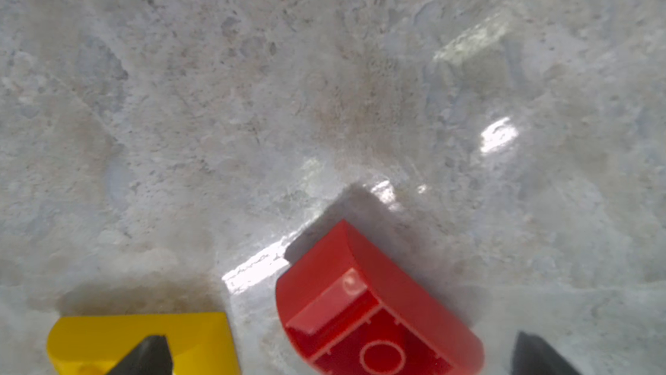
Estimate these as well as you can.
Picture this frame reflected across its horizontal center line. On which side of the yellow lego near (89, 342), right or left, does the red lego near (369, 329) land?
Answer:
Right.
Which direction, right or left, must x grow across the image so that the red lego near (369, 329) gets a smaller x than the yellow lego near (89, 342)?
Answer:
Left.
